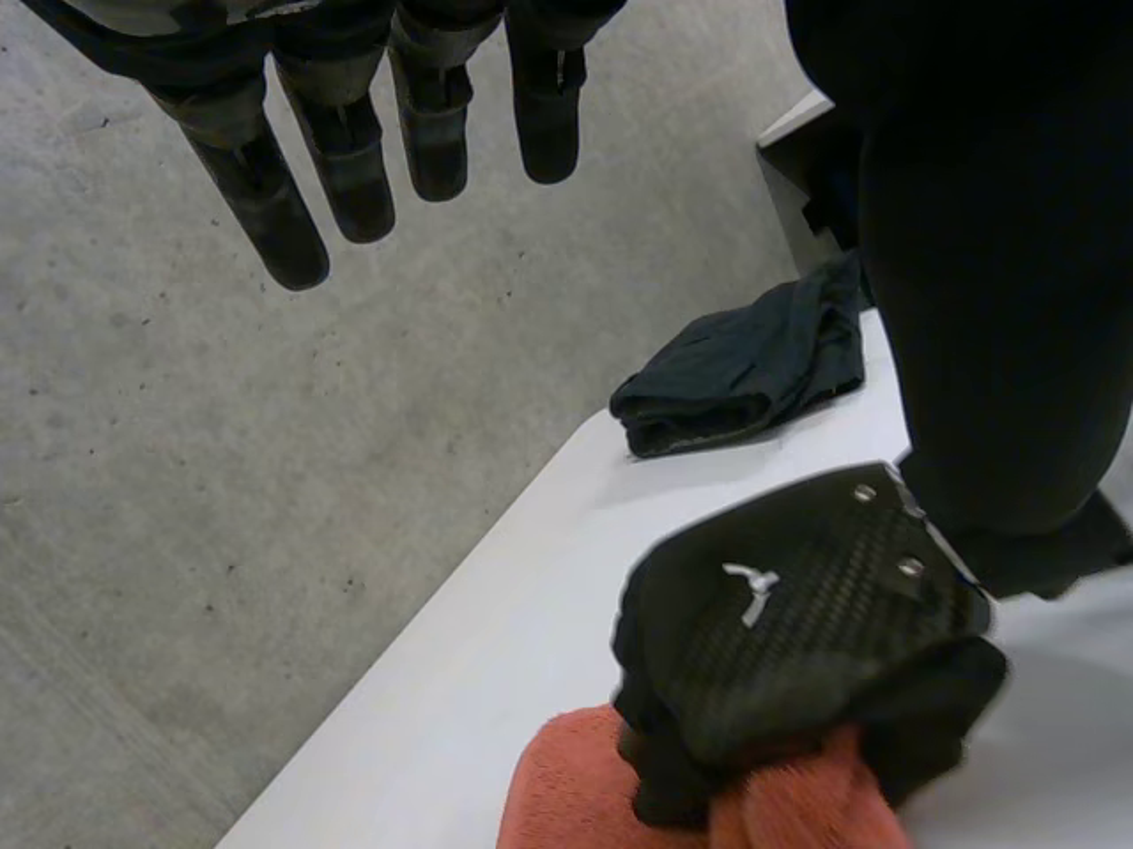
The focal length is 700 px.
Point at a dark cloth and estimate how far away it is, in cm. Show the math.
Position in the image: (753, 367)
Opposite edges: (622, 422), (857, 319)
Apparent size = sqrt((857 - 622)^2 + (422 - 319)^2) = 257 px
Physical size ≈ 24.4 cm
Depth = focal length * physical size / apparent size = 700 * 24.4 / 257 = 66.5 cm
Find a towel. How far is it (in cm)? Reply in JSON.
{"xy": [820, 800], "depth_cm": 19.8}
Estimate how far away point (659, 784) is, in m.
0.227
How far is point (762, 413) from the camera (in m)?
0.601
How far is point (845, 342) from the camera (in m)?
0.624
